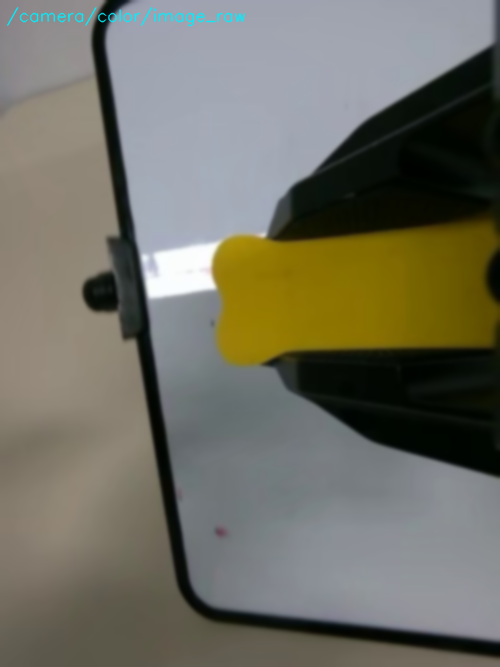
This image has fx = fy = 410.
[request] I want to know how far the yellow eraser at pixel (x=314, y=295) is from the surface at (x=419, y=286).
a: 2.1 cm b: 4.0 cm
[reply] a: 2.1 cm
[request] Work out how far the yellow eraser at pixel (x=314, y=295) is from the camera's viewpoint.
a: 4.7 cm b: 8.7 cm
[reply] b: 8.7 cm
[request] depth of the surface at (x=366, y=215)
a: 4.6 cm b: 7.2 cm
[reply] b: 7.2 cm
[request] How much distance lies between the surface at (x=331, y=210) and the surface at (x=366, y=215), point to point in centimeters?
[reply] 0.6 cm
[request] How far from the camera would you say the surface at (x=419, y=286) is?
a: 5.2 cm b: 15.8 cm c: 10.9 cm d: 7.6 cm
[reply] d: 7.6 cm
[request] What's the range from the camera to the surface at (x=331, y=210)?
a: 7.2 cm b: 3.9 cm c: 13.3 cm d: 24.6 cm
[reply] a: 7.2 cm
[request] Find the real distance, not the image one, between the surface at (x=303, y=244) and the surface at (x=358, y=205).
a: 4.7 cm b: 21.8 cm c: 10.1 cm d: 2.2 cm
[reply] d: 2.2 cm
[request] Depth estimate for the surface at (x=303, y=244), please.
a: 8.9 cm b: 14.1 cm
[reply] a: 8.9 cm
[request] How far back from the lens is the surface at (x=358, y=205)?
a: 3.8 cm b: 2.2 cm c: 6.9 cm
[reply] c: 6.9 cm
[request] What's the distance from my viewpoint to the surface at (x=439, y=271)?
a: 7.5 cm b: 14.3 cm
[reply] a: 7.5 cm
